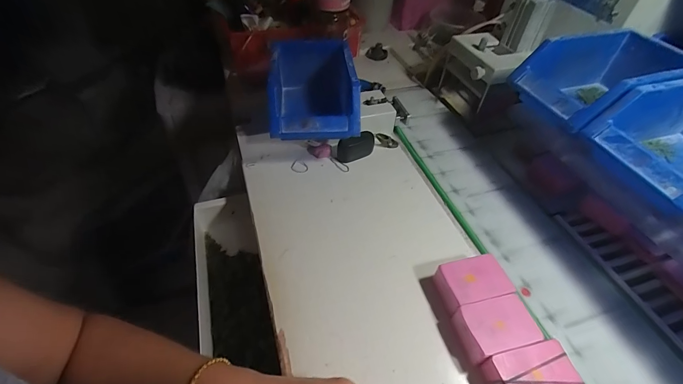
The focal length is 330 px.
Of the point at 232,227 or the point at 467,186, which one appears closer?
the point at 467,186

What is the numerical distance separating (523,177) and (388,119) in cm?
22.6

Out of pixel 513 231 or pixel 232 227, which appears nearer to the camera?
pixel 513 231

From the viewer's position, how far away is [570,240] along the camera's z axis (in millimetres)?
436

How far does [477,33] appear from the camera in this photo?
58.8 cm

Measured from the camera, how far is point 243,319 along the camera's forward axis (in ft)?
1.48

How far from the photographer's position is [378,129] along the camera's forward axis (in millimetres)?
566

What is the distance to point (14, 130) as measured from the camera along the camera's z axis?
1.00m

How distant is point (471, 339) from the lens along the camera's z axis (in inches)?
12.96

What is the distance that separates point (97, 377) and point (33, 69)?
1.04m

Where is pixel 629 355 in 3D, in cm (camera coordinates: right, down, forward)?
(28.8, 16.4, 33.5)

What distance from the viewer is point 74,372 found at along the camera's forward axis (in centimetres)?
27.9

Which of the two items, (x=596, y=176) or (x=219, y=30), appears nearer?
(x=596, y=176)

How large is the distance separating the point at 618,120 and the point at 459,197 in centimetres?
19.3

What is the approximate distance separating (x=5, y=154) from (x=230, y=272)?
3.368 ft

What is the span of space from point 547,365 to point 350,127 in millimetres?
333

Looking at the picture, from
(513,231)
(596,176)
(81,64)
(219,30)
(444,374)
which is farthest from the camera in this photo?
(81,64)

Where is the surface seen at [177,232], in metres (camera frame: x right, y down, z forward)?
(-0.698, 0.172, 1.422)

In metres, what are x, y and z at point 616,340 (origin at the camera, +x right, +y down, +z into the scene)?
(0.283, 0.153, 0.344)

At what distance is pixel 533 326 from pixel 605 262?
17.7 cm

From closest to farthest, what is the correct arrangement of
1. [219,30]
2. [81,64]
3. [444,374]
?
[444,374]
[219,30]
[81,64]

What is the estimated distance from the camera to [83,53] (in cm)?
96.4

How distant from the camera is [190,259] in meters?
1.07
